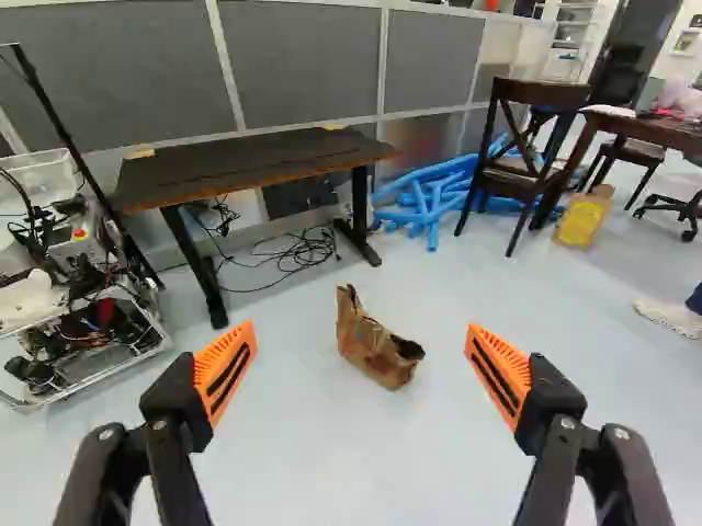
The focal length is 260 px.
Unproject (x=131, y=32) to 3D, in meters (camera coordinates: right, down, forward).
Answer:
(-0.914, -0.956, 0.984)

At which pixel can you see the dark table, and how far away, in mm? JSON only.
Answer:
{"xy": [252, 163], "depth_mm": 1054}

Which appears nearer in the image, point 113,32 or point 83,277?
point 83,277

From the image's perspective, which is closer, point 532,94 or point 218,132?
point 532,94

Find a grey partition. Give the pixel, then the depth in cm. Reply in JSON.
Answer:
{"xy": [303, 59], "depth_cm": 134.9}

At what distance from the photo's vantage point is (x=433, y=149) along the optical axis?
2.13m

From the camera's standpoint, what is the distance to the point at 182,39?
1.10 meters

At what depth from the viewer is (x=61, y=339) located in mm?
928

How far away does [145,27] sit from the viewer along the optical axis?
1.00 meters

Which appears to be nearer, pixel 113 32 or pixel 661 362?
pixel 113 32

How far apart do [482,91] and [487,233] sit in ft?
3.83

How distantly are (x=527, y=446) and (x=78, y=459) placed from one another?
17.9 cm

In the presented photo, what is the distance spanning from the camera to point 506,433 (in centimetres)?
90.7

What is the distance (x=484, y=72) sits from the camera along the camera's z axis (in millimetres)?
1950

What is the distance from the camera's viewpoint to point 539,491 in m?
0.08

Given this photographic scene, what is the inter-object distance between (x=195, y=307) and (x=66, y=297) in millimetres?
570

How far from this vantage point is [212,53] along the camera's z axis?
3.837 ft

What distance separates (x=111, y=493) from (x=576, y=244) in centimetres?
225.3

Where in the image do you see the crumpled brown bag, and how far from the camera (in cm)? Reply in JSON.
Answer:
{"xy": [370, 342], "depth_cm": 94.0}

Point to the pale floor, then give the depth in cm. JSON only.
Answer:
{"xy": [329, 472], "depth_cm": 82.1}

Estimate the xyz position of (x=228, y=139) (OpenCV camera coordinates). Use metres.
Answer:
(-0.673, -0.677, 1.316)
